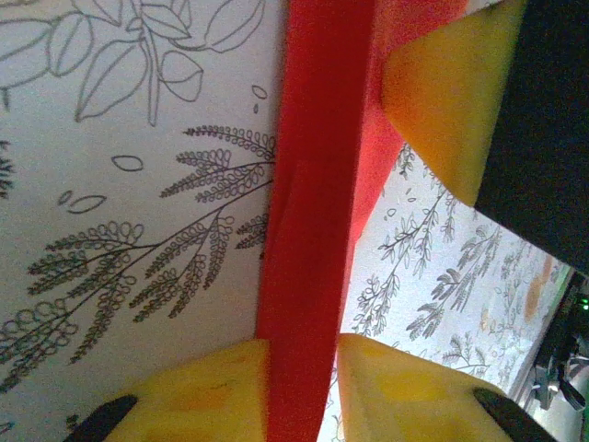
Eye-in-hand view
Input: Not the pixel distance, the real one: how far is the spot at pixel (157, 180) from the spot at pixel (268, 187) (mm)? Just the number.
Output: 28
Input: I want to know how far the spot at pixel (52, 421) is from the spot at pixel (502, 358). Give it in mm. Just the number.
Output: 278
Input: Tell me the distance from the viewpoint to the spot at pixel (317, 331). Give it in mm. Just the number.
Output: 93
